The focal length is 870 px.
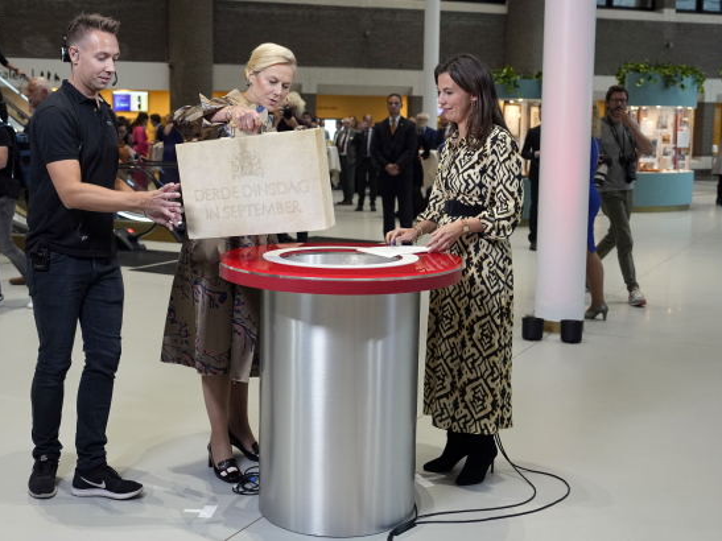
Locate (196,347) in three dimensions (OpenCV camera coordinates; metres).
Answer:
(-0.59, 0.28, 3.11)

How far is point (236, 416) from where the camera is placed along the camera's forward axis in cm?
347

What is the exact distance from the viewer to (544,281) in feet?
18.4

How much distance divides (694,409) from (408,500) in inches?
76.7

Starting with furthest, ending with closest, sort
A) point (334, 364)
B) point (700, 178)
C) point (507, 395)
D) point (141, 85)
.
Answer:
point (700, 178), point (141, 85), point (507, 395), point (334, 364)

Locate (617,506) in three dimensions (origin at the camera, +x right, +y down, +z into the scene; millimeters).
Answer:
(888, 818, 3063)

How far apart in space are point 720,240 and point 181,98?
1429 cm

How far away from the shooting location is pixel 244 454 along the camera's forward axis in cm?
348

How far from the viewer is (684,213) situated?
14.6 meters

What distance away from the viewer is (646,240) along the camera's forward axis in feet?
35.2

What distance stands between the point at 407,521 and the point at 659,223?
10.9 meters

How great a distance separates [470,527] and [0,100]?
291 inches

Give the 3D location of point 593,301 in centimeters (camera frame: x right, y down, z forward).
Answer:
(163, 22, 618)

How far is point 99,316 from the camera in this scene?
9.76 ft

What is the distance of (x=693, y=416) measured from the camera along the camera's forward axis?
4087 mm

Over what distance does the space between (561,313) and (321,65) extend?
59.7ft

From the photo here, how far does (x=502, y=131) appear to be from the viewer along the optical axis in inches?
122

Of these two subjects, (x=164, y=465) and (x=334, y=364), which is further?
(x=164, y=465)

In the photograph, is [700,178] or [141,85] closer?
[141,85]

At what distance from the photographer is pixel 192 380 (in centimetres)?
458

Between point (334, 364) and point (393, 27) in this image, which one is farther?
point (393, 27)

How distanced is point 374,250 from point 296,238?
7564 millimetres

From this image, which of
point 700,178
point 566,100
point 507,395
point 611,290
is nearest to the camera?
point 507,395
